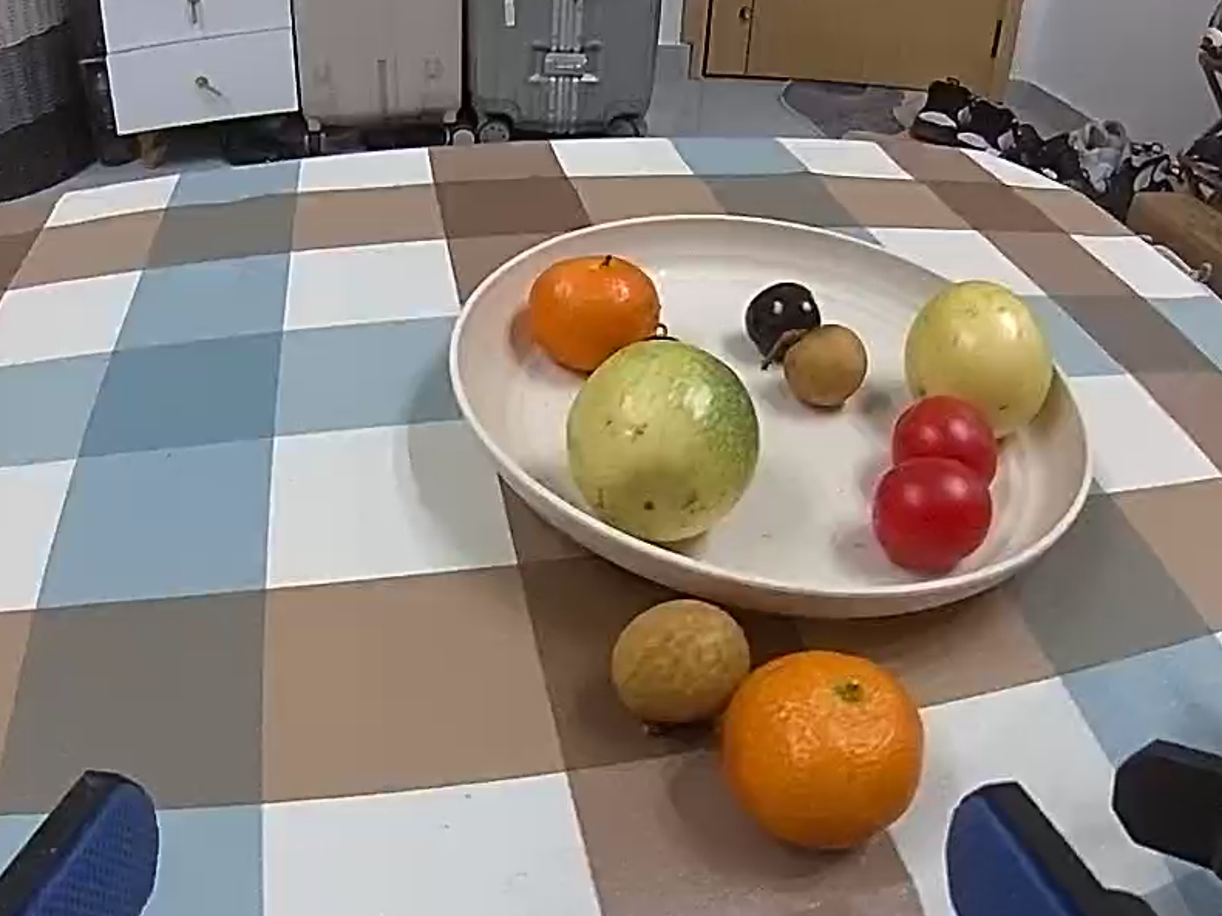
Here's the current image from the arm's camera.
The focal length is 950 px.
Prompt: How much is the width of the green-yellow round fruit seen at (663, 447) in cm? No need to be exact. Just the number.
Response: 5

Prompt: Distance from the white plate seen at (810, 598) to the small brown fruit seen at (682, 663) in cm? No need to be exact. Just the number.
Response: 4

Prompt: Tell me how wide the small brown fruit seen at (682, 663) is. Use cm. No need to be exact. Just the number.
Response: 4

